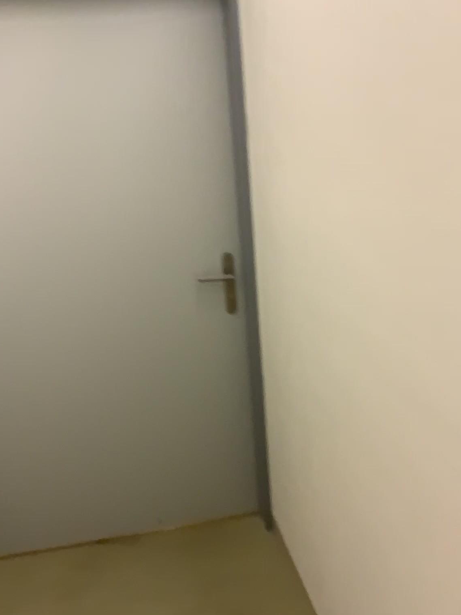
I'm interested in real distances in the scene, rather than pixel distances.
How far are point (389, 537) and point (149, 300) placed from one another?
133cm

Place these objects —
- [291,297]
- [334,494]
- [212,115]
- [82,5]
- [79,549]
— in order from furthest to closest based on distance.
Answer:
[79,549], [212,115], [82,5], [291,297], [334,494]

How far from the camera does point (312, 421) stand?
178 centimetres

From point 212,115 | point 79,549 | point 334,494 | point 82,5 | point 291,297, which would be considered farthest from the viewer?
point 79,549

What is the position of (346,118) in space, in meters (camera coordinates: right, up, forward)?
(0.23, 0.37, 1.27)

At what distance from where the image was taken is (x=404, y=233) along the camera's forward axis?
1.08 m

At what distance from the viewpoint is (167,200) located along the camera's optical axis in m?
2.30

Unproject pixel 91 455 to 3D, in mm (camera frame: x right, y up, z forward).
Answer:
(-528, -563, 2479)

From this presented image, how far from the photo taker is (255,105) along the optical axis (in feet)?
6.60

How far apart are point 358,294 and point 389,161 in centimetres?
31

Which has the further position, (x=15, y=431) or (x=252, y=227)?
(x=15, y=431)

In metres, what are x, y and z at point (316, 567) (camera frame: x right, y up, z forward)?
(0.25, -0.77, 1.92)

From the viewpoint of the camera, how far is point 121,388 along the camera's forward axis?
243cm

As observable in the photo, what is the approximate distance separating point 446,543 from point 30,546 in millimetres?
1929

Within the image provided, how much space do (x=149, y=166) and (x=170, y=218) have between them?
19 cm

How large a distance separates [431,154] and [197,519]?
2019mm

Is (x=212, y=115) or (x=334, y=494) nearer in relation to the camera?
(x=334, y=494)

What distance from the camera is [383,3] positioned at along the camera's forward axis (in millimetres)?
1067

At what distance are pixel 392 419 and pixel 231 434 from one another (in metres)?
1.40

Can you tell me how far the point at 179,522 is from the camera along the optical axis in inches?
102

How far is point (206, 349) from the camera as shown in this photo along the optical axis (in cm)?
246

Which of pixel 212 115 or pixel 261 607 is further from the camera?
pixel 212 115

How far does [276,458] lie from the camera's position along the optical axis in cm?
233
